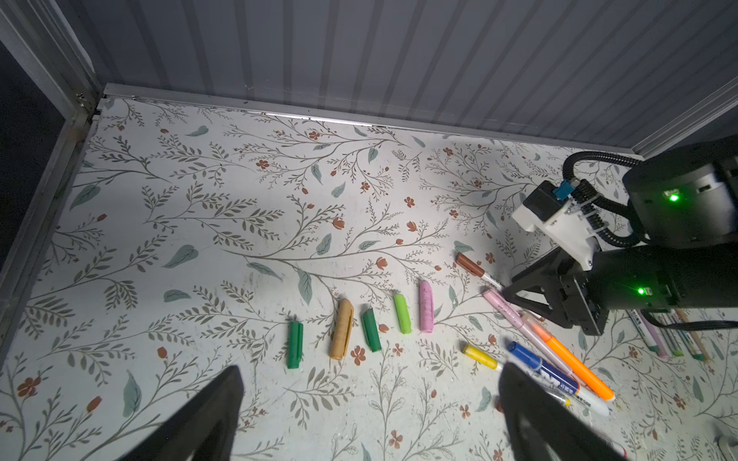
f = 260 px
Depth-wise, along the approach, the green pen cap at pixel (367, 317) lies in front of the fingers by 6.1 inches.
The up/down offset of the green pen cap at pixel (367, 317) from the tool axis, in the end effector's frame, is 4.8 inches down.
